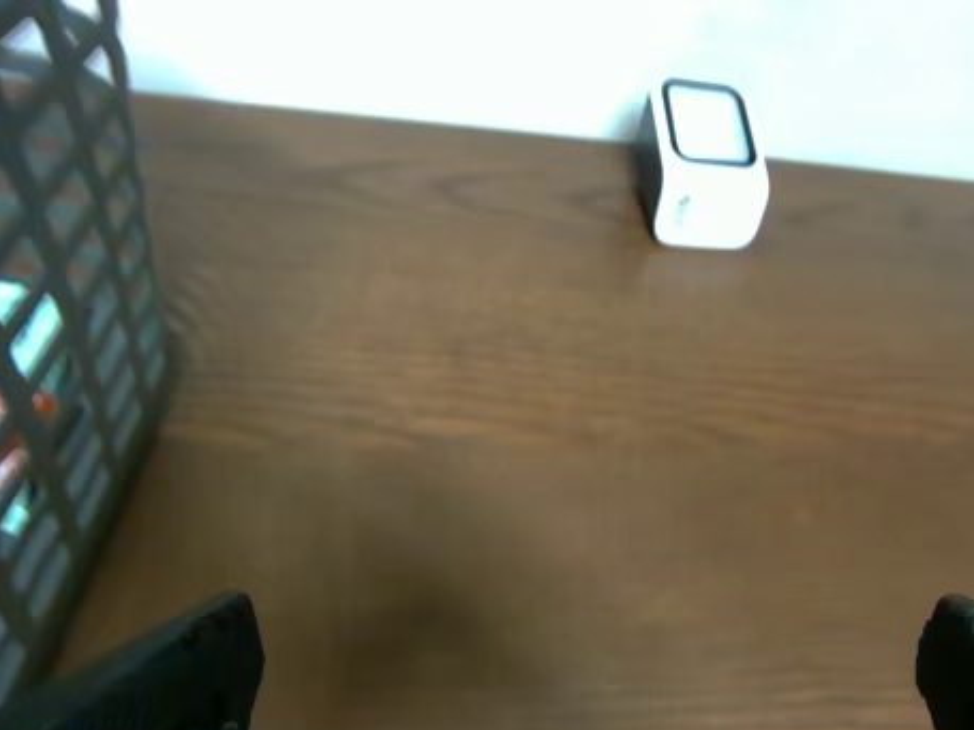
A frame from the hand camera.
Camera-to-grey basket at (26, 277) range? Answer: 19.9 cm
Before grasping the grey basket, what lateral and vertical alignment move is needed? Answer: 16.1 cm to the left, 1.3 cm up
